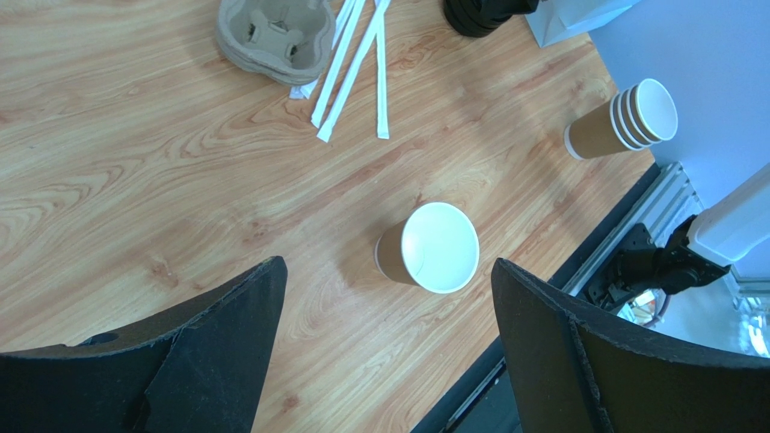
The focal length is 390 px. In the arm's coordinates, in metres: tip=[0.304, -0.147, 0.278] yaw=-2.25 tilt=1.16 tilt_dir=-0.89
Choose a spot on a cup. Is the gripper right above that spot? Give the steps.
Cup: at (426, 250)
Spot straight below the gripper: (273, 296)
Gap right in the picture ≈ 0.160 m
Gap up in the picture ≈ 0.055 m
Picture right, in the arm's axes = (cos(yaw), sin(yaw)) = (cos(-2.25), sin(-2.25)) = (-0.628, -0.778)
Picture up, in the arm's axes = (-sin(yaw), cos(yaw)) = (0.778, -0.628)
Move = gap right × picture right + gap up × picture up = 0.160 × (-0.628, -0.778) + 0.055 × (0.778, -0.628) = (-0.058, -0.159) m
Goal = tip + move = (0.304, -0.147) + (-0.058, -0.159) = (0.246, -0.306) m
Length of the move = √((-0.058)² + (-0.159)²) = 0.169 m
Lined up (within 0.02 m)? 0.169 ≥ 0.02, so no
